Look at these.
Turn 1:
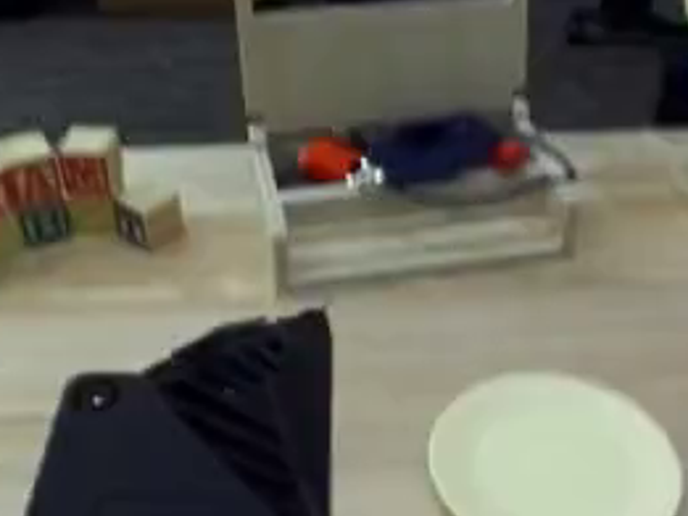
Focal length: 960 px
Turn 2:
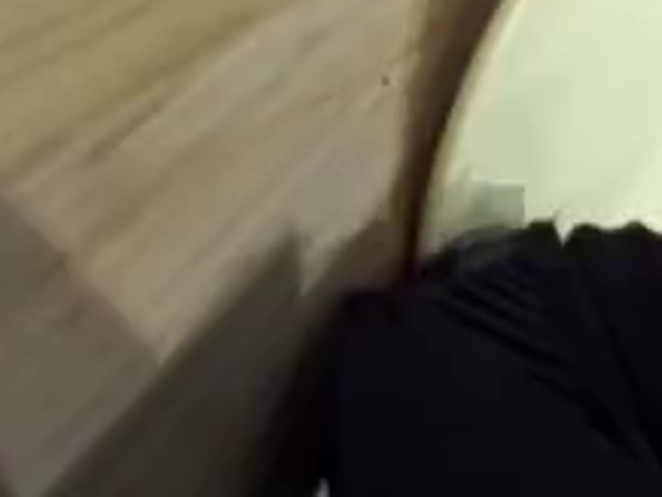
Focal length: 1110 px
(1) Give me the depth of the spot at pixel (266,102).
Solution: 5.1 inches
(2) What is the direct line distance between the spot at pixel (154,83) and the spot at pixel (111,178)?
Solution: 0.4 inches
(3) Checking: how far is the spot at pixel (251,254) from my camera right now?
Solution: 5.3 inches
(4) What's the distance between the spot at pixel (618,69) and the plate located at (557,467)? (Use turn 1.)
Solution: 90.6 inches
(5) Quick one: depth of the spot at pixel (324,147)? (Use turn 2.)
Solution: 5.9 inches
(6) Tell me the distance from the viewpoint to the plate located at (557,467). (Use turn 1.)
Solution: 17.7 inches
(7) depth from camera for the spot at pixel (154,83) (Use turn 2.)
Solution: 4.2 inches
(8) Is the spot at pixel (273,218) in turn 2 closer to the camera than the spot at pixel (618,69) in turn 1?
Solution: Yes
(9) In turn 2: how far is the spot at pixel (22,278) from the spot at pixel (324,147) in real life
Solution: 2.4 inches
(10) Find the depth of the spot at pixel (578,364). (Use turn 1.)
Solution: 20.1 inches
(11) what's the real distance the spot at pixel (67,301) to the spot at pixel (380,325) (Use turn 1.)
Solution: 7.3 inches
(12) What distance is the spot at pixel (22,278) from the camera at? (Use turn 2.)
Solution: 3.8 inches
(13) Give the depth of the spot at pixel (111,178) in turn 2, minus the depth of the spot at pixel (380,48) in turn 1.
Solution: -19.7 inches
